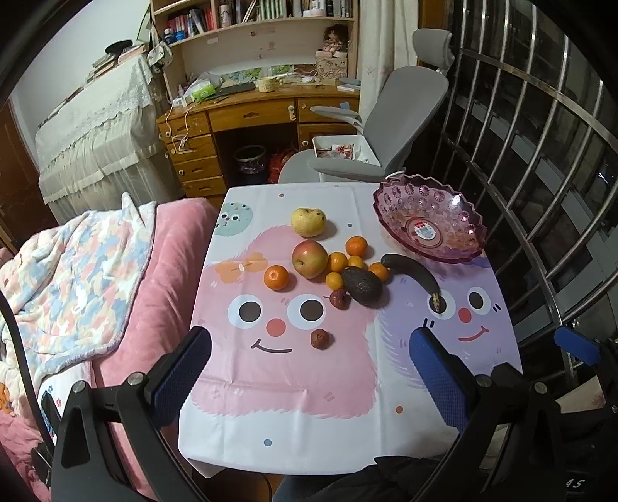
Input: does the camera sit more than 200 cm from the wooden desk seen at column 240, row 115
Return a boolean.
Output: False
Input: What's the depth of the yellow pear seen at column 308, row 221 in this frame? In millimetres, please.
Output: 479 mm.
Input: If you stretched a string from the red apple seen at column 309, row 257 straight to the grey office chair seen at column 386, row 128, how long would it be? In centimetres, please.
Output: 69 cm.
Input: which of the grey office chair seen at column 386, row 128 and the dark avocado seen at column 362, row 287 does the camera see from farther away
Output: The grey office chair.
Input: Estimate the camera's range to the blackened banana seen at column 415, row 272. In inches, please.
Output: 17 in.
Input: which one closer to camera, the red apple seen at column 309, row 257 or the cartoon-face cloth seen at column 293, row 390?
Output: The cartoon-face cloth.
